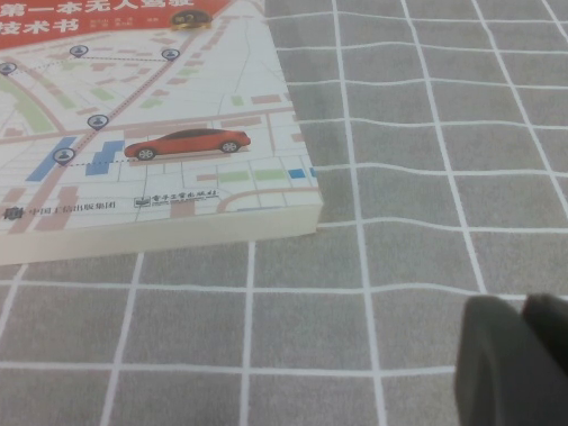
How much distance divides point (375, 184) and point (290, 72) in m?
0.10

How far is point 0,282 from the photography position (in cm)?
27.1

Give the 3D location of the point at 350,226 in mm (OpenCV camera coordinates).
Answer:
(29, 6, 295)

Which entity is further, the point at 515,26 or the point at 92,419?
the point at 515,26

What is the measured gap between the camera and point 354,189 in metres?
0.31

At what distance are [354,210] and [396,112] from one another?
0.256 feet

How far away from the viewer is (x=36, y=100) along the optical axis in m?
0.33

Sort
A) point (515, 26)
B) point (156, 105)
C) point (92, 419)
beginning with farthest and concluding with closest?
point (515, 26) > point (156, 105) > point (92, 419)

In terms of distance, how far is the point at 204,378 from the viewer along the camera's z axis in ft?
0.78

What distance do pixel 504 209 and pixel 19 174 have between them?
0.21 metres

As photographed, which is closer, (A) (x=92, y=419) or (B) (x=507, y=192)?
(A) (x=92, y=419)

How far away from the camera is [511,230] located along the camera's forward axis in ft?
0.96

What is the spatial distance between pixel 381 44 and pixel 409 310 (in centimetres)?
19.8

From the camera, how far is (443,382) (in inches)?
9.40

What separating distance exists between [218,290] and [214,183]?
0.05 m

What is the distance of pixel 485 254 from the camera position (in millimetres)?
283

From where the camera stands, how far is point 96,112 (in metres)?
0.32

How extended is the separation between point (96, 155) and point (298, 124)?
0.319ft

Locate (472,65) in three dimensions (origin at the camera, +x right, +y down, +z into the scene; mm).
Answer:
(106, -83, 388)

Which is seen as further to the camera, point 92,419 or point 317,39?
point 317,39

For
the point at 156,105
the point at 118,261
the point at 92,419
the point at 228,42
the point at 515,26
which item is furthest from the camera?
the point at 515,26

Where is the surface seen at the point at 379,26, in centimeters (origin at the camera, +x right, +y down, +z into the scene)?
(5.8, -11.4, 41.9)

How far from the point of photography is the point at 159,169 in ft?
0.96
